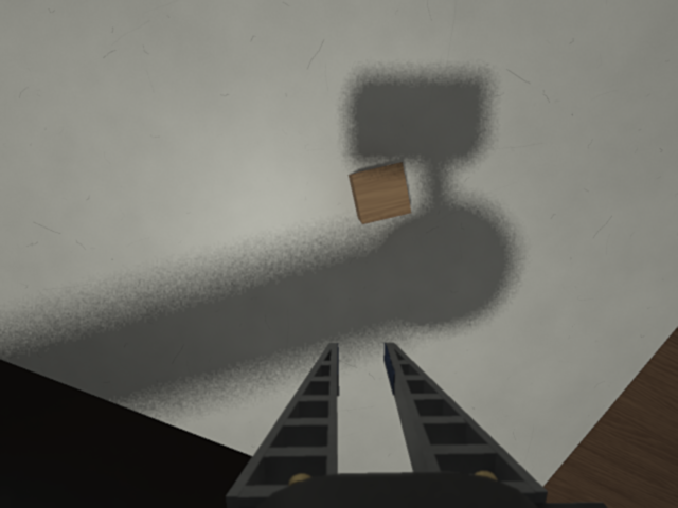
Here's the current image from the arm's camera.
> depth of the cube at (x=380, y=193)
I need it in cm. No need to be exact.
16 cm
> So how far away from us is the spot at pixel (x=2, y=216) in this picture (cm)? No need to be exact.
18 cm
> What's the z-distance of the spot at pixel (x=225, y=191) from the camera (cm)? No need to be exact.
18 cm
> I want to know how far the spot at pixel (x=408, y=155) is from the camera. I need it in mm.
182 mm
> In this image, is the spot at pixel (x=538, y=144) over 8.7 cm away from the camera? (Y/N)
Y
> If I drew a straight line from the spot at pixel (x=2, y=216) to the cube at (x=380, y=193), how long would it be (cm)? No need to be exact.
22 cm
